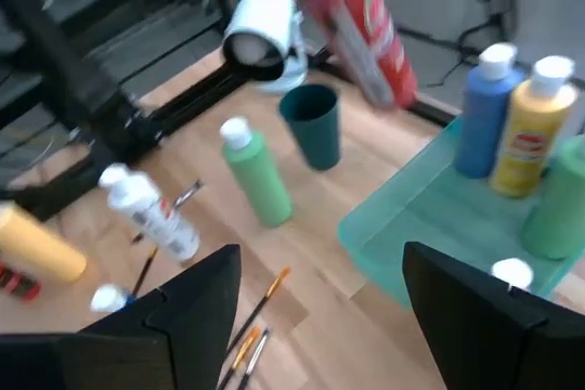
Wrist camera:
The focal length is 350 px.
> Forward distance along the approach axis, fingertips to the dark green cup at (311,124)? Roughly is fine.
14 in
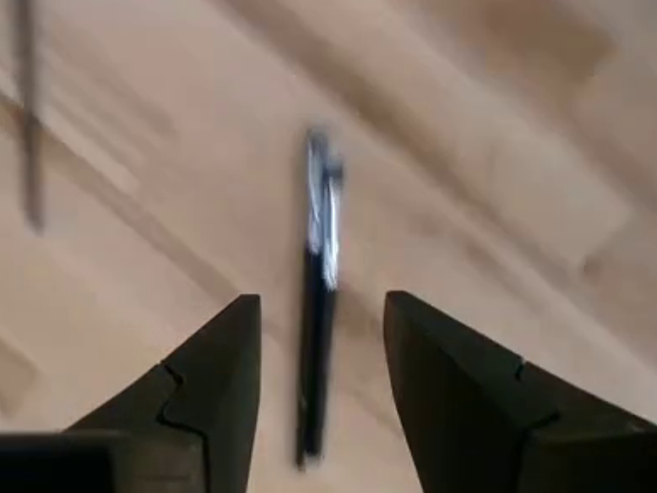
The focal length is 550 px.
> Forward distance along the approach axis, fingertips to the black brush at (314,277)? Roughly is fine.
5 in
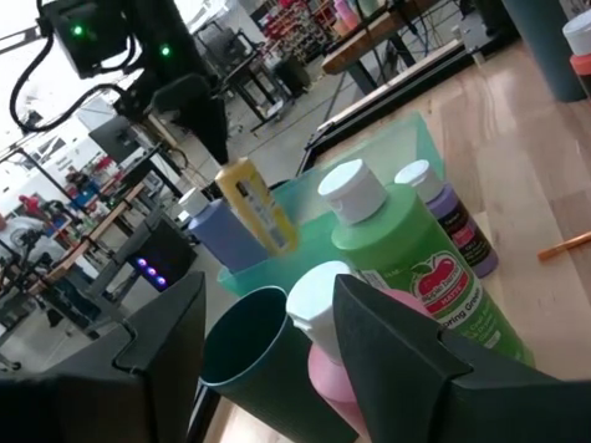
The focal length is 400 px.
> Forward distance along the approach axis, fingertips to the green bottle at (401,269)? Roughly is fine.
3 in
